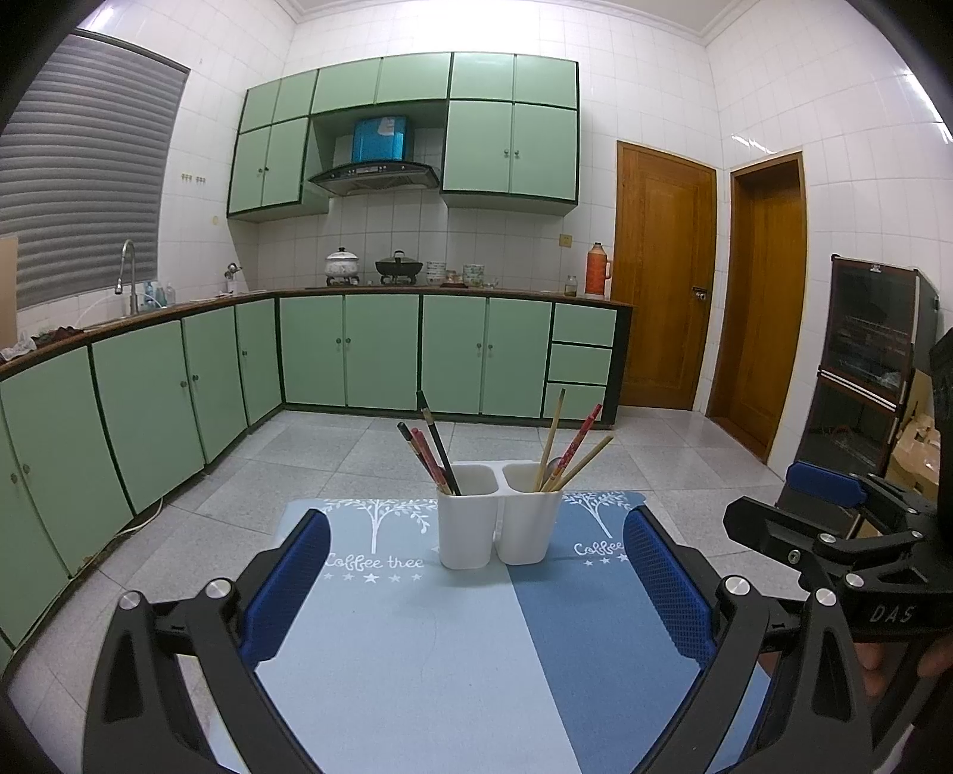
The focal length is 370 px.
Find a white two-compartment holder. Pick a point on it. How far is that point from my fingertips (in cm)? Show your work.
Where the fingertips would meet: pixel (475, 500), depth ≈ 13.1 cm
White two-compartment holder: pixel (498, 501), depth ≈ 40.3 cm
Forward = object depth - fingertip depth = 40.3 - 13.1 = 27.2 cm
Right of the fingertips ≈ 2.5 cm
Down from the fingertips ≈ 7.4 cm
Distance = √(forward² + right² + down²) = √(27.2² + 2.5² + 7.4²) = 28.3 cm
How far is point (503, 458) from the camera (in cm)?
181.8
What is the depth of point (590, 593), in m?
0.399
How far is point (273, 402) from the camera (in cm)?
206.7
